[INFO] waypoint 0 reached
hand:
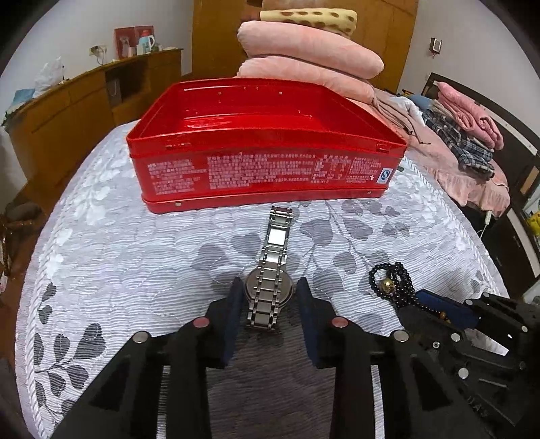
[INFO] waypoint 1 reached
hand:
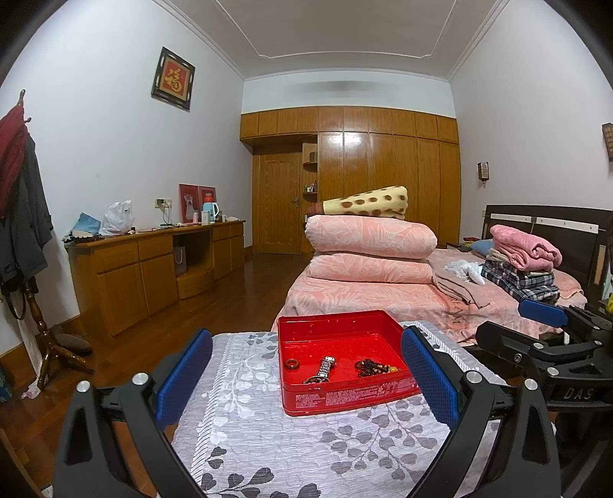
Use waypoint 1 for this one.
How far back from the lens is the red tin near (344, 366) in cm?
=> ~42.8 centimeters
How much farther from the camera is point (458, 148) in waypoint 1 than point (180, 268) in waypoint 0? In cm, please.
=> 277.0 centimeters
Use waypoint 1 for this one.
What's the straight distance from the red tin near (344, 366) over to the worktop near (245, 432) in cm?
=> ~23.7 centimeters
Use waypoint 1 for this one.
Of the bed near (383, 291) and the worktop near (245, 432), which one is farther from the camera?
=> The bed
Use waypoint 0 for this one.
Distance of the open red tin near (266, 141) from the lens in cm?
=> ~13.1 centimeters
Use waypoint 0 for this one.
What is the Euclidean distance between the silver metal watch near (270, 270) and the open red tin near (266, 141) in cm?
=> ~8.4 centimeters
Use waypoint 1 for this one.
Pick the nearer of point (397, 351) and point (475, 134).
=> Point (397, 351)
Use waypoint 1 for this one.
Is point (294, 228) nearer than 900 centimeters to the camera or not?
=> Yes
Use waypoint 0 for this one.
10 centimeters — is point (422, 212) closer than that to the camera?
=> No
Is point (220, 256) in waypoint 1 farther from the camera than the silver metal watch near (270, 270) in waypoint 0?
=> Yes
